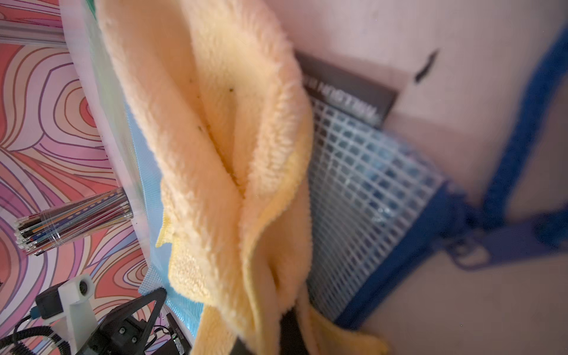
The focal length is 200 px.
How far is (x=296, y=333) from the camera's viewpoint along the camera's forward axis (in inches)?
2.63

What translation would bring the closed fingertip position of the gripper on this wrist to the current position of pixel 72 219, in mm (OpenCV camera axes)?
(-435, 31, 323)

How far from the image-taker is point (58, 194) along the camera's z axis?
1.692 feet

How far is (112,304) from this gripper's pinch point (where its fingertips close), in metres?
0.81

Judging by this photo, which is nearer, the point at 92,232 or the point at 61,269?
the point at 92,232

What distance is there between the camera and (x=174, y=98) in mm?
65

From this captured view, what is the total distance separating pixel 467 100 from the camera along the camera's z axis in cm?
3.8

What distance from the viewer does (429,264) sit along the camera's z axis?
2.01 inches

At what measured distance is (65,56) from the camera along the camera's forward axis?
0.50 metres

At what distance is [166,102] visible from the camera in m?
0.06

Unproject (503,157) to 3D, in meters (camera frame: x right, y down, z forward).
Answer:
(0.042, -0.003, 0.037)

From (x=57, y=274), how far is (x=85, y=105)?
426mm

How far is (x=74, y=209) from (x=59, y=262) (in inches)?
8.96

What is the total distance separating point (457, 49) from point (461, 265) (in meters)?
0.04

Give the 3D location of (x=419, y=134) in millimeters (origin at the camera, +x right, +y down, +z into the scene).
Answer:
(31, -9, 44)

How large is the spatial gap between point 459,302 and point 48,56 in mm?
800

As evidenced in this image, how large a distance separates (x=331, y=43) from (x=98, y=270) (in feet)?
2.67

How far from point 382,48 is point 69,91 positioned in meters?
0.75

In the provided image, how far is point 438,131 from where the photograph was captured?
4.2 cm

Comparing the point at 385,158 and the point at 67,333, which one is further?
the point at 67,333

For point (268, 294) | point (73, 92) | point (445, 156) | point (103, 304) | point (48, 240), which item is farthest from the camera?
point (103, 304)

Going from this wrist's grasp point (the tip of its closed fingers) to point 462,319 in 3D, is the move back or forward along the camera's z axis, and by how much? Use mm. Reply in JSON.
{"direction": "back", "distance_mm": 45}

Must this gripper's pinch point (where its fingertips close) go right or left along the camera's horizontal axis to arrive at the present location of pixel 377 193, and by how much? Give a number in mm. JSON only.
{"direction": "right", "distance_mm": 22}

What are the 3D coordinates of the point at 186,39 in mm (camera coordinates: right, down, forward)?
(-30, -43, 67)

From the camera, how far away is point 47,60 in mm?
482

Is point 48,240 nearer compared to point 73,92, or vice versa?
point 48,240

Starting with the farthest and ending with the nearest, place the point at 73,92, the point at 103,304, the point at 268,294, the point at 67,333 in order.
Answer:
the point at 103,304 → the point at 73,92 → the point at 67,333 → the point at 268,294
